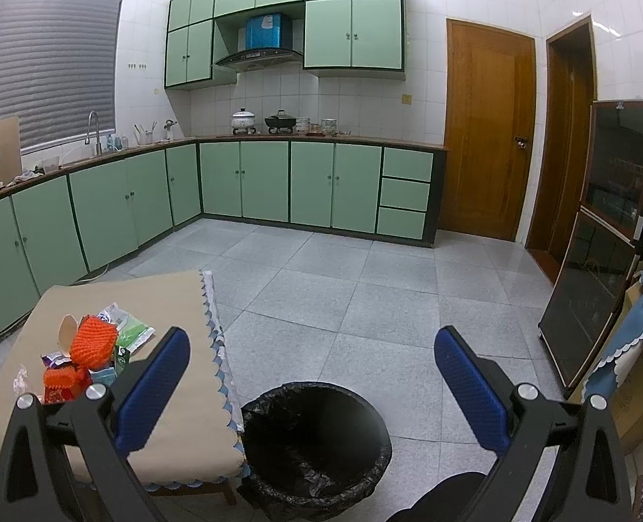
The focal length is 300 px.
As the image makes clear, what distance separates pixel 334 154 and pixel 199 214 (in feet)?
4.79

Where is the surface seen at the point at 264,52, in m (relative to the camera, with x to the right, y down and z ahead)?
(-0.465, -1.724, 1.978)

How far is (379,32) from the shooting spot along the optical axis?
169.8 cm

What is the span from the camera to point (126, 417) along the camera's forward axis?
6.5 centimetres

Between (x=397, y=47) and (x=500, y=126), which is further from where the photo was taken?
(x=500, y=126)

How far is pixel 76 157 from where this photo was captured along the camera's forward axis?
1651 millimetres

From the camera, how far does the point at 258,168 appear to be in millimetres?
2364

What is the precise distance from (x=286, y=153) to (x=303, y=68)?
28.75 inches

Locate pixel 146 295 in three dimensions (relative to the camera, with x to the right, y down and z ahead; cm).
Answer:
(-44.5, 9.4, 66.0)

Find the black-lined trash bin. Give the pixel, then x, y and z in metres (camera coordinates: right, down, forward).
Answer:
(316, 448), at (-0.011, 0.543, 0.731)

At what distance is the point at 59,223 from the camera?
4.152ft

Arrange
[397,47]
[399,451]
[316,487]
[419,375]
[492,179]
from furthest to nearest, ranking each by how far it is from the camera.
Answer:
[492,179]
[397,47]
[419,375]
[399,451]
[316,487]

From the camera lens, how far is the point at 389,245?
2248 mm

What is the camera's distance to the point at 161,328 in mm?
561

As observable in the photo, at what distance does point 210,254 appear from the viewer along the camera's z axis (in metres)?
2.04

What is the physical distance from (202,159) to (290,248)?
49.40 inches

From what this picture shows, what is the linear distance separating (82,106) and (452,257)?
3197mm

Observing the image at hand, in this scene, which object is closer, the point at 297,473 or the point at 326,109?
the point at 297,473
